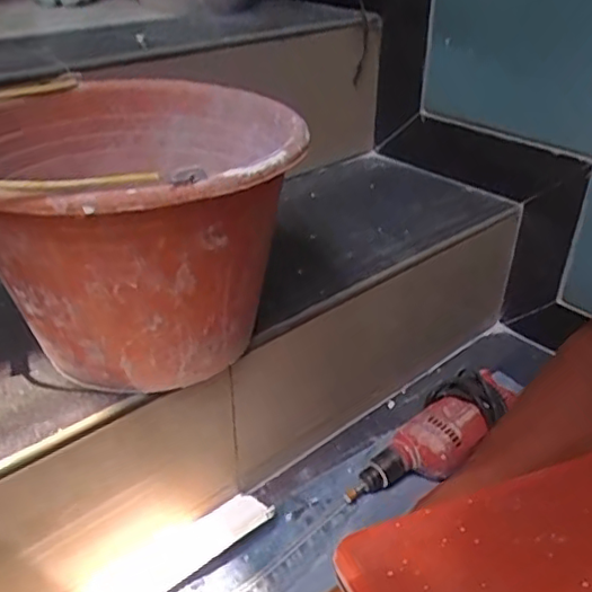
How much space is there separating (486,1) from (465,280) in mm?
373

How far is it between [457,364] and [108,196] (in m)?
0.641

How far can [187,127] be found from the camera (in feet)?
2.250

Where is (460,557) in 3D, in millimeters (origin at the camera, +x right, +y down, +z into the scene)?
(56, 89, 214)

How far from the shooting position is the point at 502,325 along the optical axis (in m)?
1.020

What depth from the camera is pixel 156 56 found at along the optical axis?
813 millimetres

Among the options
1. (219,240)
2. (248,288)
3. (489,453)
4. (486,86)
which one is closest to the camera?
(489,453)

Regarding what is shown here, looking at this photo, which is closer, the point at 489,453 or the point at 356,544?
the point at 356,544

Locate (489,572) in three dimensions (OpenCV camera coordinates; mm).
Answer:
(63, 89, 204)

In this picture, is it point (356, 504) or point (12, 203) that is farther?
point (356, 504)

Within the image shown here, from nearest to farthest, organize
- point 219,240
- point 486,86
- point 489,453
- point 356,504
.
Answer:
point 489,453 → point 219,240 → point 356,504 → point 486,86

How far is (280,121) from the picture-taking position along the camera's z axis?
0.614 metres

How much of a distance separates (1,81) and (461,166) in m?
0.590

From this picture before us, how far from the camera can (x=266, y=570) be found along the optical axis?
24.64 inches

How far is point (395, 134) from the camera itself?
1.041 meters

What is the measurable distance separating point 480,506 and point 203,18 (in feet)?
2.845

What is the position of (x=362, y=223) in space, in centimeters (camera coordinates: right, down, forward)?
(8.8, -9.1, 87.2)

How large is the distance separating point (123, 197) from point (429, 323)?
0.532 metres

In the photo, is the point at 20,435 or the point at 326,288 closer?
the point at 20,435

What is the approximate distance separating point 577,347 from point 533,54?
25.90 inches

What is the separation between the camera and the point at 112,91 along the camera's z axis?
0.681 m

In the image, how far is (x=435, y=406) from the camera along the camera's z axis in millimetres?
744

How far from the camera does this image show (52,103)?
26.03 inches
